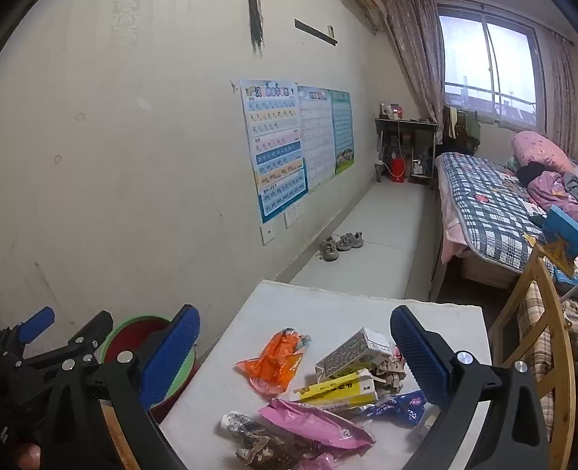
Query: Depth of the spot at pixel (x=441, y=268) from the viewer? [centimeters] Roughly is fine. Return JSON.
Result: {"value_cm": 76}
Query: distance the spot at pixel (x=400, y=155) and the spot at pixel (x=156, y=348)
[centimeters] Roughly is fine. Return JSON.
Result: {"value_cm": 284}
Query: Need to know the nearer one: the spot at pixel (x=156, y=348) or the spot at pixel (x=186, y=236). Return JSON.
Result: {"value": "spot at pixel (x=156, y=348)"}
Query: The spot at pixel (x=400, y=155) is how far from the camera? [centimeters] Roughly is fine. Return JSON.
Result: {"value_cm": 239}
Query: What's the z-distance of the spot at pixel (x=376, y=152) from the camera? [centimeters] Roughly is fine. Return JSON.
Result: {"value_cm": 243}
Query: Tell me the distance between the spot at pixel (x=186, y=236) and the spot at pixel (x=485, y=148). [centimeters] Roughly is fine. Return JSON.
Result: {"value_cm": 304}
Query: Compare the depth of the spot at pixel (x=487, y=218) and the spot at pixel (x=485, y=148); which is closer to the camera? Return JSON.
Result: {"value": "spot at pixel (x=487, y=218)"}
Query: Based on this photo, what's the distance between the spot at pixel (x=487, y=218) and the spot at pixel (x=376, y=152)? [centimeters] Roughly is fine. Return JSON.
Result: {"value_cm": 204}
